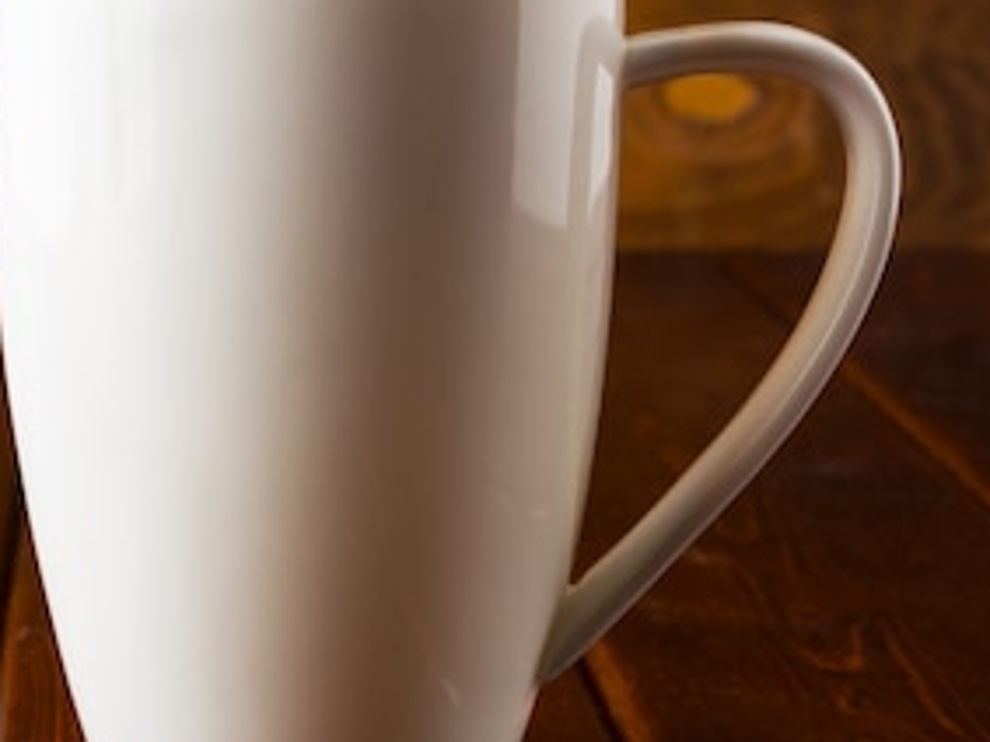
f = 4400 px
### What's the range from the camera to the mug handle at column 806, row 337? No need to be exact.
62 cm

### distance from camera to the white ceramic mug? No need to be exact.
59 cm

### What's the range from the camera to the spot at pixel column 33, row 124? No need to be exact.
61 cm

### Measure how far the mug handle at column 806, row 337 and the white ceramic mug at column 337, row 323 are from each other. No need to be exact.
8 cm

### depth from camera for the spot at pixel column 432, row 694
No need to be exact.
61 cm

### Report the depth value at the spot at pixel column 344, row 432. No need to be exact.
59 cm

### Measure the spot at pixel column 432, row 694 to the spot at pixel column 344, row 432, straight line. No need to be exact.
4 cm

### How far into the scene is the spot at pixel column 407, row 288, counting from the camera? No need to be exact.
59 cm

